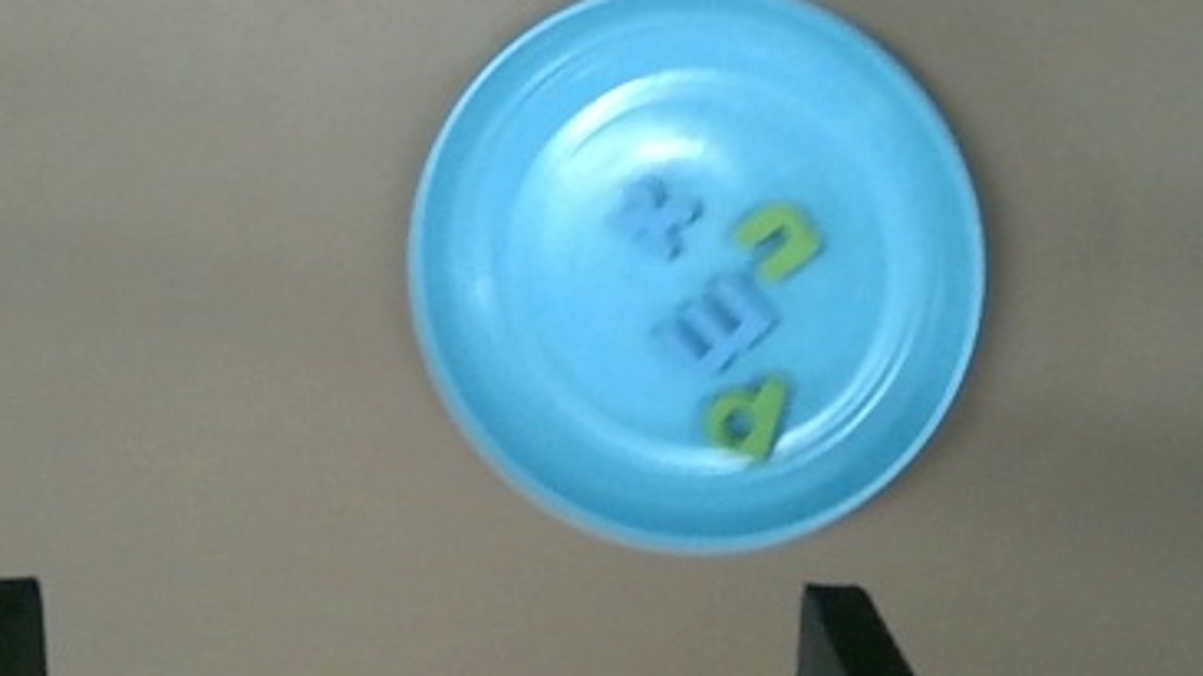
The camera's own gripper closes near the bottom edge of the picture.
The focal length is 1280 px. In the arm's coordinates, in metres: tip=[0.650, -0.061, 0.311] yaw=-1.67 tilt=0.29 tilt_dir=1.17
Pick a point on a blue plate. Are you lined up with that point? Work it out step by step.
Blue plate: pixel (700, 222)
Spot straight below the gripper: (709, 339)
Gap right in the picture: about -0.003 m
Gap up in the picture: about 0.042 m
Picture right, in the arm's axes = (cos(yaw), sin(yaw)) = (cos(-1.67), sin(-1.67)) = (-0.099, -0.995)
Picture up, in the arm's axes = (-sin(yaw), cos(yaw)) = (0.995, -0.099)
Move = gap right * picture right + gap up * picture up = -0.003 * (-0.099, -0.995) + 0.042 * (0.995, -0.099) = (0.042, -0.001) m
Goal = tip + move = (0.650, -0.061) + (0.042, -0.001) = (0.692, -0.062) m
Length of the move = sqrt(0.042^2 + (-0.001)^2) = 0.042 m
Lined up (within 0.02 m)? 0.042 >= 0.02, so no
